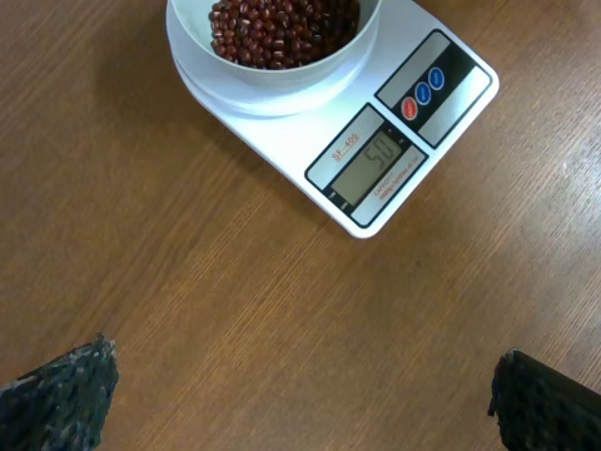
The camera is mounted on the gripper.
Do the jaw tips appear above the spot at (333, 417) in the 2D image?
Yes.
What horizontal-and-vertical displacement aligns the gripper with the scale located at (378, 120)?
Roughly 4.6 cm right and 1.5 cm up.
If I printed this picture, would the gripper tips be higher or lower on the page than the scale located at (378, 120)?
The gripper tips are lower in the picture.
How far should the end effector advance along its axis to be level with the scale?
About 21.0 cm along the axis.
